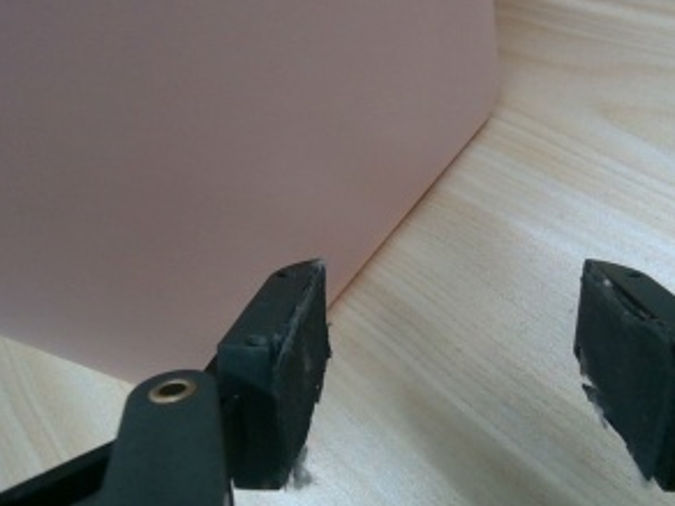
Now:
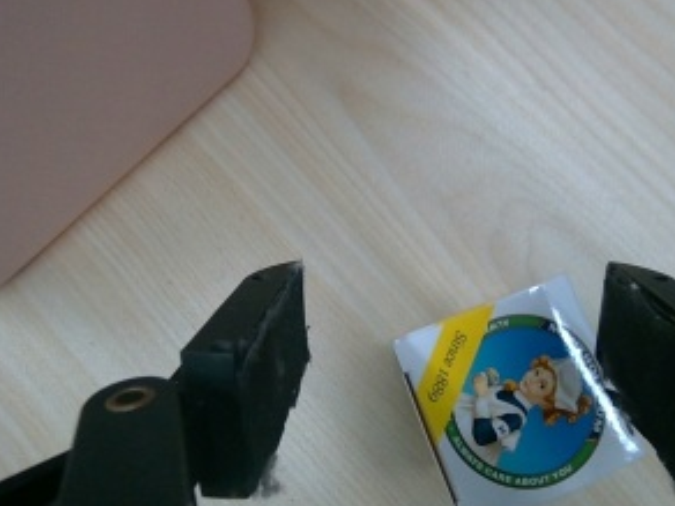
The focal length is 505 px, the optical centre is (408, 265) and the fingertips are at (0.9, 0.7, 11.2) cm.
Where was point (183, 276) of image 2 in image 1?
[473, 338]
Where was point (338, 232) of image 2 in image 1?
[662, 247]
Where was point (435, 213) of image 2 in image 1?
out of view
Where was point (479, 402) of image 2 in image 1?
out of view
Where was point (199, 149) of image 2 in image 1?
[460, 200]
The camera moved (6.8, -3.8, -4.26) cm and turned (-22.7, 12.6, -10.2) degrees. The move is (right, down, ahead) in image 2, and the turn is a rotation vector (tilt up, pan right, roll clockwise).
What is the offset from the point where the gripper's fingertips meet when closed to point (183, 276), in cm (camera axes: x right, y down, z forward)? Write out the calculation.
Match in image 1: (473, 338)
Lens distortion: small
With the camera's turn undone = (473, 338) rotated by (22.7, -12.6, 10.2) degrees = (365, 135)
Parallax in x = 365 - 183 = 182 px
Pixels from centre = 365 - 408 = -43 px
Depth = (focal length · move right - pixels from centre · move ahead) / parallax = (505 · 6.8 - (-43) · (-4.26)) / 182 = (3434 - 183.18) / 182 = 3250.82 / 182 = 17.9 cm
Right of the camera = (x - centre x) · depth / focal length = (183 - 408) · 17.9 / 505 = -8.0 cm
Down from the camera = (y - centre y) · depth / focal length = (276 - 265) · 17.9 / 505 = 0.4 cm
From the fingertips = (right, down, depth) - fingertips = (-8.0, 0.4, 17.9) - (0.9, 0.7, 11.2) = (-8.9, -0.3, 6.7) cm
If I closed now, would that point be between the fingertips? no
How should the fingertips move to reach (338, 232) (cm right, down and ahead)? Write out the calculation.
Match in image 1: (662, 247)
Lens distortion: small
With the camera's turn undone = (662, 247) rotated by (22.7, -12.6, 10.2) degrees = (565, 81)
Parallax in x = 565 - 338 = 227 px
Pixels from centre = 565 - 408 = 157 px
Depth = (focal length · move right - pixels from centre · move ahead) / parallax = (505 · 6.8 - 157 · (-4.26)) / 227 = (3434 - (-668.82)) / 227 = 4102.82 / 227 = 18.1 cm
Right of the camera = (x - centre x) · depth / focal length = (338 - 408) · 18.1 / 505 = -2.5 cm
Down from the camera = (y - centre y) · depth / focal length = (232 - 265) · 18.1 / 505 = -1.2 cm
From the fingertips = (right, down, depth) - fingertips = (-2.5, -1.2, 18.1) - (0.9, 0.7, 11.2) = (-3.4, -1.9, 6.9) cm
If I closed now, would that point be between the fingertips? no
